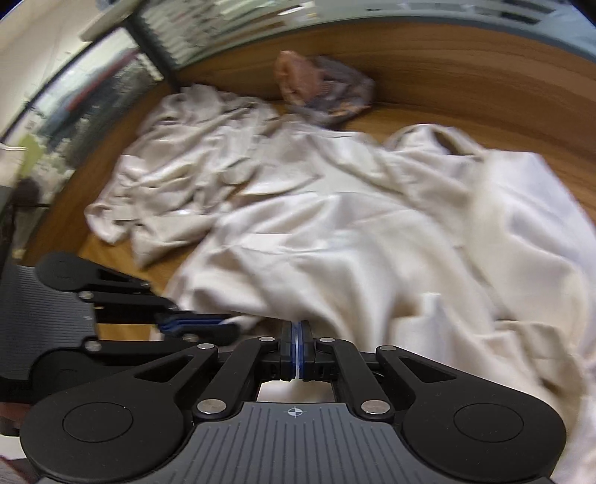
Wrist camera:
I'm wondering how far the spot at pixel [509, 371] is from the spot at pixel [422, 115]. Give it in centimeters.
33.1 centimeters

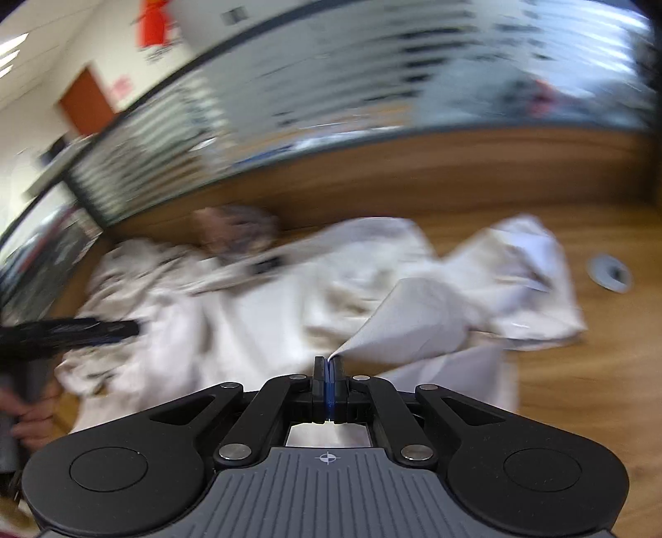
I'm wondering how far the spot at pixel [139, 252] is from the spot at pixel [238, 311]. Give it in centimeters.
42.9 centimeters

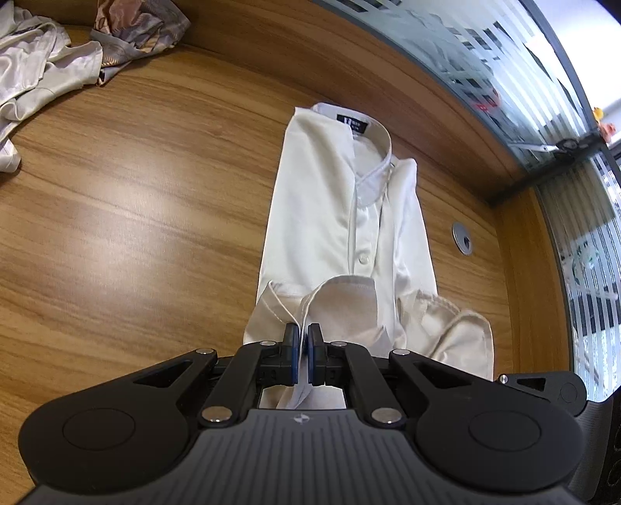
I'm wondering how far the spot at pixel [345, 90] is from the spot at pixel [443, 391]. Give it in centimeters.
43.3 centimeters

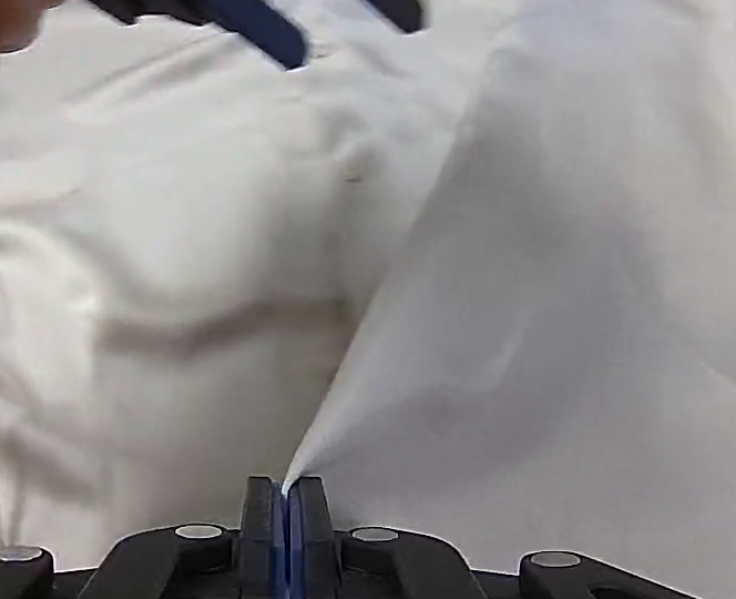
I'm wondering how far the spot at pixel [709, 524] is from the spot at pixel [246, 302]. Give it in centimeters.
18.2 centimeters

